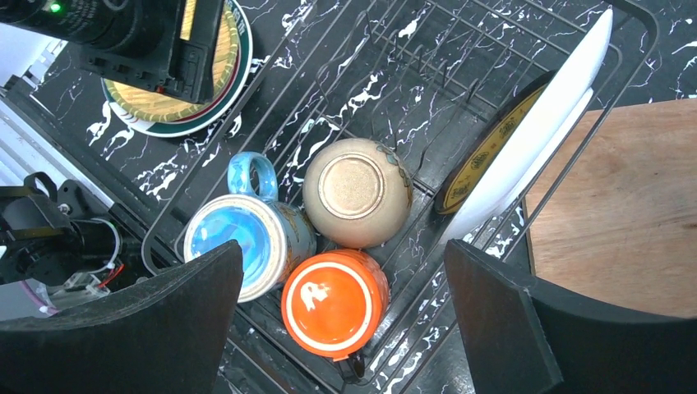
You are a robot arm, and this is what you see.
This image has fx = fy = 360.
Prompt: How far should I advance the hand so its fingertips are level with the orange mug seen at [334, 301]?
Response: 3.9 centimetres

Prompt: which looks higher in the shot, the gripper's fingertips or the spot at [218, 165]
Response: The spot at [218, 165]

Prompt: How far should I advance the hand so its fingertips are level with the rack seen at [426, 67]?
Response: 29.4 centimetres

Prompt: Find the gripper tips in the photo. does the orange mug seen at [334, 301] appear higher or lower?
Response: Lower

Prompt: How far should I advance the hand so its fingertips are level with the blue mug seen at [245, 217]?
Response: 8.4 centimetres

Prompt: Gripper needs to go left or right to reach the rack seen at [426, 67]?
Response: Right

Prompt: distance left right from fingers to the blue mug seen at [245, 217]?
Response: Left 7.6 centimetres

